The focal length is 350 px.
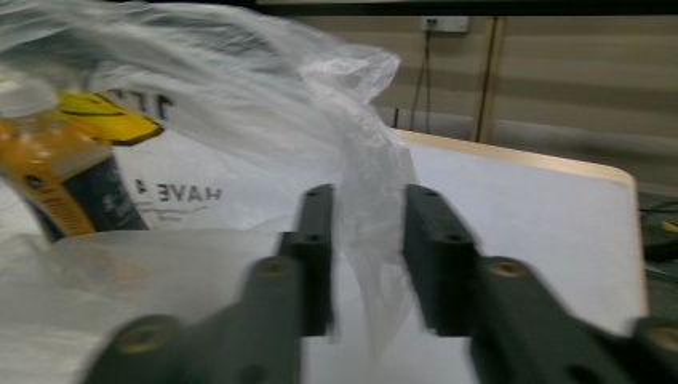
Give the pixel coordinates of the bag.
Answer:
[363,168]

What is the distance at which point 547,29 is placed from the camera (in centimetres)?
121.5

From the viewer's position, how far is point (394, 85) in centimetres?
156.6

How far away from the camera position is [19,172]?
8.32 inches

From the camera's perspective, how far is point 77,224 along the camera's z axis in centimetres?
23.9

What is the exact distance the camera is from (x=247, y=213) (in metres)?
0.30

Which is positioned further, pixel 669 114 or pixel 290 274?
pixel 669 114

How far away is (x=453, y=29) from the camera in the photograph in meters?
1.33

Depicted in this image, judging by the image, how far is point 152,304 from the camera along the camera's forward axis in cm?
24.9

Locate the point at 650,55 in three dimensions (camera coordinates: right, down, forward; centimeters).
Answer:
(102.8, -45.3, 113.7)

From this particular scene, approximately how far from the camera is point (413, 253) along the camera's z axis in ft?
0.30

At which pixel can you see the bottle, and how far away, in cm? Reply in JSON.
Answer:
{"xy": [56, 175], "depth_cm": 21.5}

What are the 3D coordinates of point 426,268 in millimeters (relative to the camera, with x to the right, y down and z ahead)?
(21, 18, 83)

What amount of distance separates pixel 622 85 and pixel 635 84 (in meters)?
0.03

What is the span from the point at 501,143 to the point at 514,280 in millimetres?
1714

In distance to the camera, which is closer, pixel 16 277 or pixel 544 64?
pixel 16 277

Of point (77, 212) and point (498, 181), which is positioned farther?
point (498, 181)

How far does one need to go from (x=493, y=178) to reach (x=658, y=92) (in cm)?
127.6

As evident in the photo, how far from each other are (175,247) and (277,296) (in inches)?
9.76
